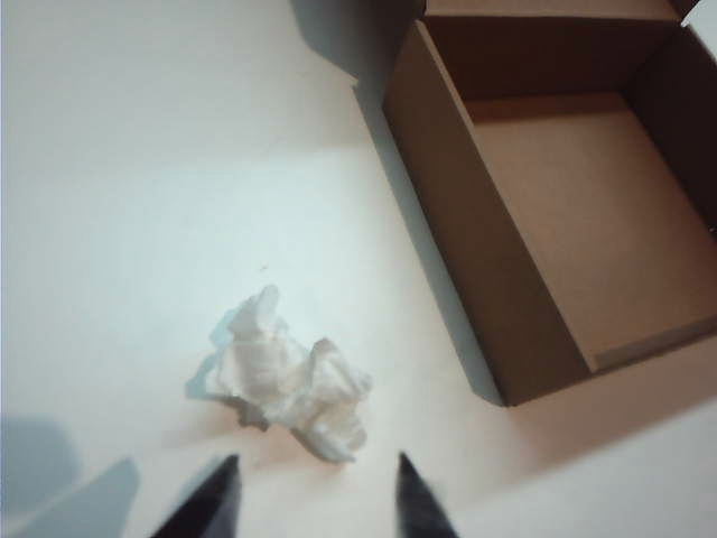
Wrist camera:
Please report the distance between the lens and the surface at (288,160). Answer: 0.267 metres
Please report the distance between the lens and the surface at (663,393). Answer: 0.271 metres
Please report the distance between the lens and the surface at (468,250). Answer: 0.245 metres
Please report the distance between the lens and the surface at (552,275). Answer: 0.283 metres
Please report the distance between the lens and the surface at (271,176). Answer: 0.260 metres
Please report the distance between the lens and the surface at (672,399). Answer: 0.271 metres
